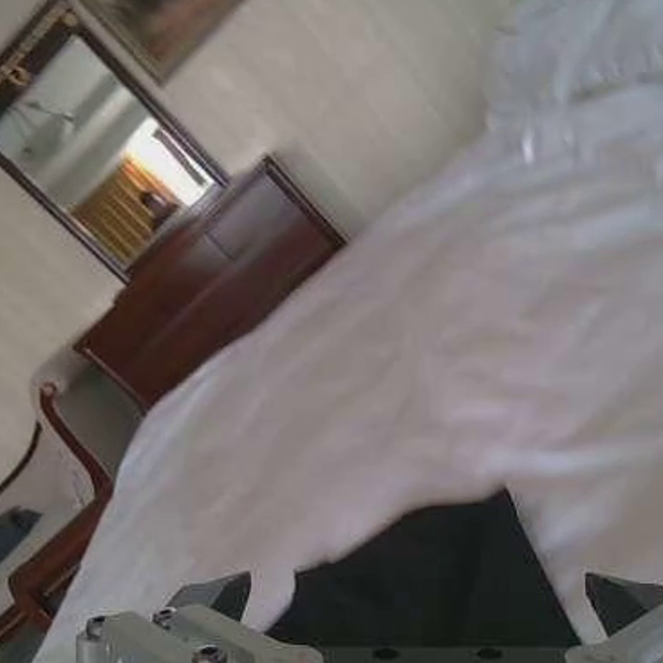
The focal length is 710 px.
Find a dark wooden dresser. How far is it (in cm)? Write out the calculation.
Pixel: (215, 275)
Edges: (108, 371), (302, 196)
Span in pixels = sqrt((302 - 108)**2 + (371 - 196)**2) = 261 px
Real span ~ 108.8 cm
Distance from the camera = focal length * real span / span in pixels = 710 * 108.8 / 261 = 296.0 cm
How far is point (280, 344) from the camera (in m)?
1.162
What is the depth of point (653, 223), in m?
0.561
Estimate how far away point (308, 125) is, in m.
3.090
